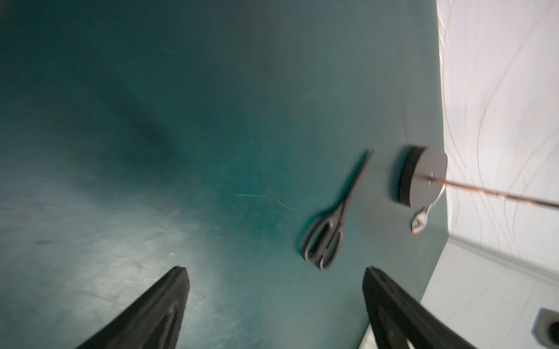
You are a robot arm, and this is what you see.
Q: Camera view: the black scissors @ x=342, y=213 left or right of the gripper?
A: Right
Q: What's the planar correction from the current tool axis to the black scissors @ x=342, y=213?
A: 8.9 cm right / 8.2 cm down
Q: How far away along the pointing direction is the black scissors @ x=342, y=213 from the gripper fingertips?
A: ~14.9 cm
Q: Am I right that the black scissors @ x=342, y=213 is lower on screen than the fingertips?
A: No
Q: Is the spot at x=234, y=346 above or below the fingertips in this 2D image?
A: Below
